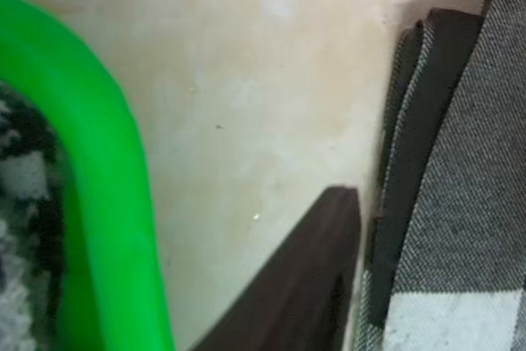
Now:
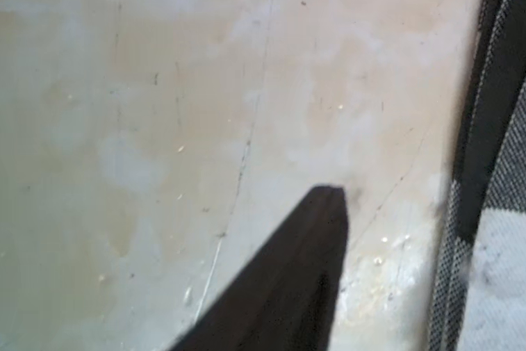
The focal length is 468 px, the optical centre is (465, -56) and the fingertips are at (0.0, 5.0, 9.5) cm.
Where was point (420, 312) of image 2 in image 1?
out of view
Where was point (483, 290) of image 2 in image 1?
out of view
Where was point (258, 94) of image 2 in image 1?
[176, 217]
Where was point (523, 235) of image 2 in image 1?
[430, 314]
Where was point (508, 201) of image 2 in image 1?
[415, 283]
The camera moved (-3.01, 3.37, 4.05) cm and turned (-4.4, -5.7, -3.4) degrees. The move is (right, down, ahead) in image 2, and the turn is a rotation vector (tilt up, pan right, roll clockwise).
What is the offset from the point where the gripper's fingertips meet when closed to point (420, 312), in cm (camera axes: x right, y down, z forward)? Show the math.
Match in image 1: out of view, so can't triangulate
Depth by eye: about 21.3 cm
Right of the camera: about -2.0 cm
Down from the camera: about 15.7 cm
Offset = (right, down, depth) - fingertips = (-2.0, 15.7, 21.3) - (0.0, 5.0, 9.5) = (-2.0, 10.7, 11.8) cm
Between the fingers? no
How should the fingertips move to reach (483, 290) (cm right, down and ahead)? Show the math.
Match in image 1: out of view, so can't triangulate
Depth by eye: about 20.5 cm
Right of the camera: about 0.8 cm
Down from the camera: about 14.2 cm
Offset = (right, down, depth) - fingertips = (0.8, 14.2, 20.5) - (0.0, 5.0, 9.5) = (0.8, 9.2, 11.0) cm
Between the fingers? no
